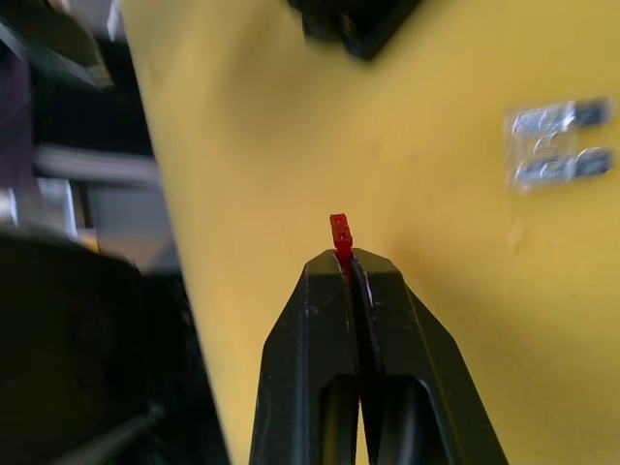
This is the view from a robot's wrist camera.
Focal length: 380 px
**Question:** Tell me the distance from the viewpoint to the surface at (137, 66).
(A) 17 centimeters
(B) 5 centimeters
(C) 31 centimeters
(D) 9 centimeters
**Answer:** (C) 31 centimeters

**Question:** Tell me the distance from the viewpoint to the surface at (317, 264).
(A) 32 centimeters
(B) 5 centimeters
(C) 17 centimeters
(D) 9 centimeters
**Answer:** (D) 9 centimeters

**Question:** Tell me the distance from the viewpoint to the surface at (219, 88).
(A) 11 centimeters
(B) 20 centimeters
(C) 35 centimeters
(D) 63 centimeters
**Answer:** (B) 20 centimeters

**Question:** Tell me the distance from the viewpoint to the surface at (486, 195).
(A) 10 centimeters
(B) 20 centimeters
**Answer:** (A) 10 centimeters

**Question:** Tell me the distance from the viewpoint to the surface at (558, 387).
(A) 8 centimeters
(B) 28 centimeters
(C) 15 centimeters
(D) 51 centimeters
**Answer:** (A) 8 centimeters

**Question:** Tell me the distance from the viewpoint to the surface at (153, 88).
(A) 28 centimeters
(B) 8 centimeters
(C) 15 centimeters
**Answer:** (A) 28 centimeters

